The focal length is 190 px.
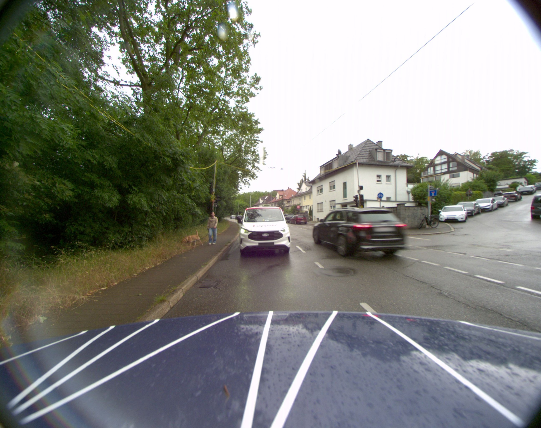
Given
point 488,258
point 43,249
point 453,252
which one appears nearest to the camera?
point 43,249

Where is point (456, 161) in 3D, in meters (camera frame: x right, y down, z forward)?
(47.35, -13.97, 48.49)

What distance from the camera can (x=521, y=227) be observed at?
12680 mm

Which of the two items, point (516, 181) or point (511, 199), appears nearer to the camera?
point (511, 199)

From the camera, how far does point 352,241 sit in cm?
608

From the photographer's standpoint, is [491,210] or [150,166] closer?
[150,166]

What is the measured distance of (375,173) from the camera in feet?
80.1

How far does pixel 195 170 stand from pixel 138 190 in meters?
7.67

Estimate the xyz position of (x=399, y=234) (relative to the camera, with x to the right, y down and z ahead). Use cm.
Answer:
(335, 47, 498)

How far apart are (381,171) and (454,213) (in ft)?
31.2

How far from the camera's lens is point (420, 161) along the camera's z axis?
7017 centimetres

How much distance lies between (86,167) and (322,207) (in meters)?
31.2

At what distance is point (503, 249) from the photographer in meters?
7.58

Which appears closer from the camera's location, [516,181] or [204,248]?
[204,248]

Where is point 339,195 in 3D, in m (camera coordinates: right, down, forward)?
(9.73, -2.98, 27.08)

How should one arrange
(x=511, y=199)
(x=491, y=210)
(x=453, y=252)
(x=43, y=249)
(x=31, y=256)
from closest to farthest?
(x=31, y=256), (x=43, y=249), (x=453, y=252), (x=491, y=210), (x=511, y=199)

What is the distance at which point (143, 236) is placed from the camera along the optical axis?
7382 mm

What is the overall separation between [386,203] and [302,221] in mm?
11118

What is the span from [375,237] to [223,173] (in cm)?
1632

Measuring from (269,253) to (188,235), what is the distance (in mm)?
4557

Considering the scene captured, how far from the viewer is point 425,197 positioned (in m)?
20.8

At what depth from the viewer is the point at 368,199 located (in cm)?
2416

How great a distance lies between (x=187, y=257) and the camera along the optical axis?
277 inches
